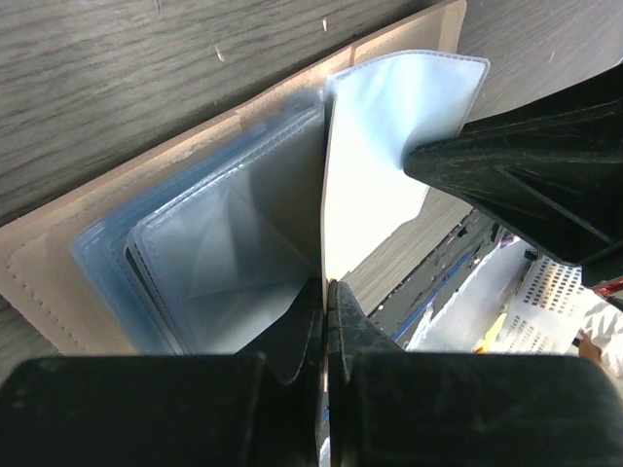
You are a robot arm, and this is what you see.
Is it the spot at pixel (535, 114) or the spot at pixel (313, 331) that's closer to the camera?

the spot at pixel (313, 331)

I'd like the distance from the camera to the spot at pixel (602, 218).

14.3 cm

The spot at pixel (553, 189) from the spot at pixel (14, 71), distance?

15.6 cm

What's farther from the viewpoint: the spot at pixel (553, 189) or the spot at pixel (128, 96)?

the spot at pixel (553, 189)

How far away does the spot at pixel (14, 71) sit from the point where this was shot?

6.8 cm

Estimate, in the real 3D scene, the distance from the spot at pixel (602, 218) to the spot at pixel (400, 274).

13.1 cm

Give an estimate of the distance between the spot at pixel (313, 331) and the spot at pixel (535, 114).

10.7 cm

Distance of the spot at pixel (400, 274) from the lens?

26.2 cm

